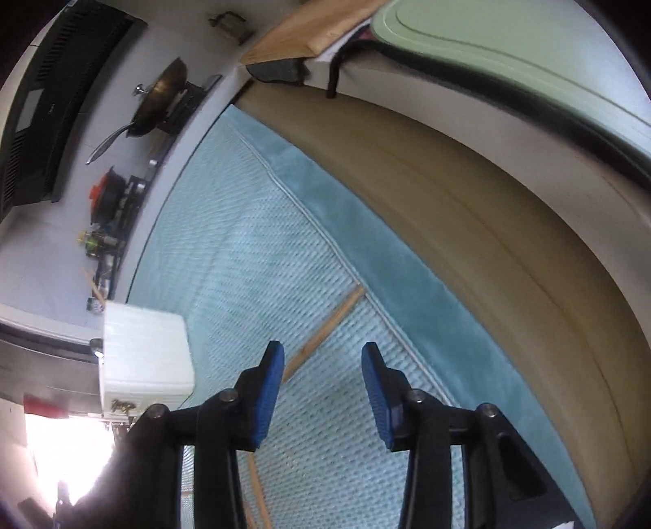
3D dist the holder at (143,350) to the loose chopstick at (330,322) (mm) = 245
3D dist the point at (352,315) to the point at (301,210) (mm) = 102
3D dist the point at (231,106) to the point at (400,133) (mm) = 471
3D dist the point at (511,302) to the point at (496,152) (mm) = 78
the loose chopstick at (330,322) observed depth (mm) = 164
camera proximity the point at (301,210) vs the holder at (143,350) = point at (301,210)
